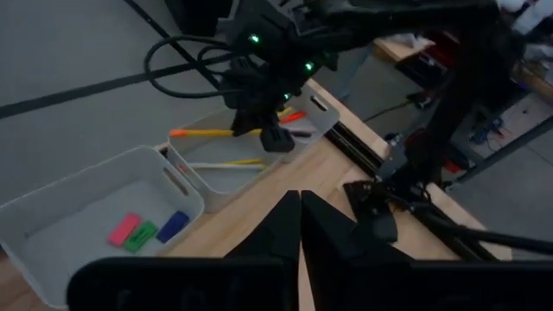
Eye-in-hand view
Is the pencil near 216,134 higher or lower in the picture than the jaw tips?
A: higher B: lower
A: higher
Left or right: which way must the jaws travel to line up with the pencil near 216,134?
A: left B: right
A: left
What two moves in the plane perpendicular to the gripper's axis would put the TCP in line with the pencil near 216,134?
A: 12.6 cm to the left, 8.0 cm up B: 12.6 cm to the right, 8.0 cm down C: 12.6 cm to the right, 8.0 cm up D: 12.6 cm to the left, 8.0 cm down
D: 12.6 cm to the left, 8.0 cm down
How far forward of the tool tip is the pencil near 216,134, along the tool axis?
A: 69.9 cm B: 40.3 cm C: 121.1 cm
B: 40.3 cm
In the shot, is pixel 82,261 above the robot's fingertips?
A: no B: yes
A: no
